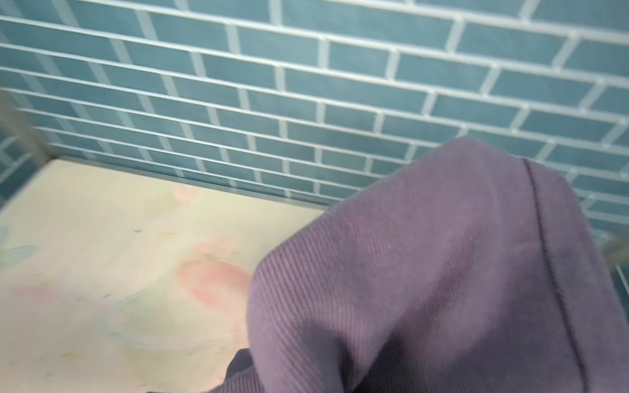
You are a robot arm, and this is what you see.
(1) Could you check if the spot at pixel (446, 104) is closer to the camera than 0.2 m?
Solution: no
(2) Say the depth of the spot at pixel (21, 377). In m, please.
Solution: 0.377 m
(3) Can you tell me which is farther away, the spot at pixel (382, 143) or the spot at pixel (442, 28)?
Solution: the spot at pixel (382, 143)
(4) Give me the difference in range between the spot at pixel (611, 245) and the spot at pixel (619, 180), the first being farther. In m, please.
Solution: 0.084 m
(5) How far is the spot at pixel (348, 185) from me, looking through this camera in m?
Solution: 0.550 m
